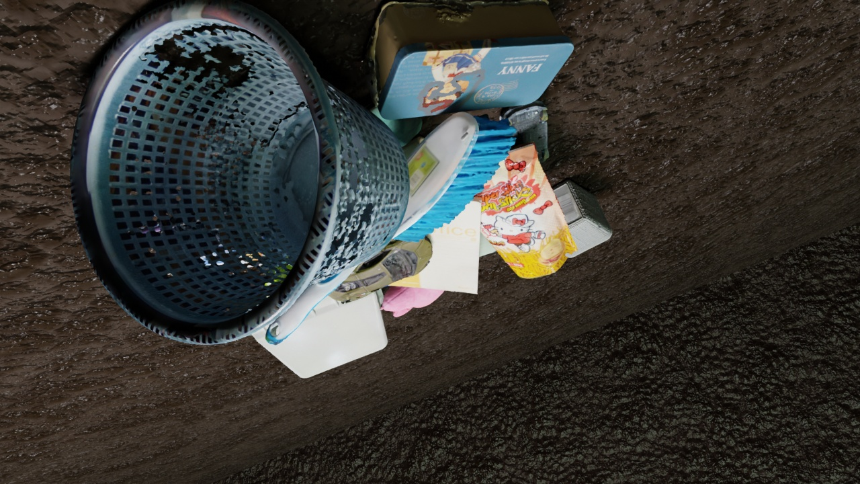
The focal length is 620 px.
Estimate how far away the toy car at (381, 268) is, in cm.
81.5
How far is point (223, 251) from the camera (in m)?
0.677
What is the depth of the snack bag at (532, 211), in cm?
78.8
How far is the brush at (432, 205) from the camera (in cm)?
60.8
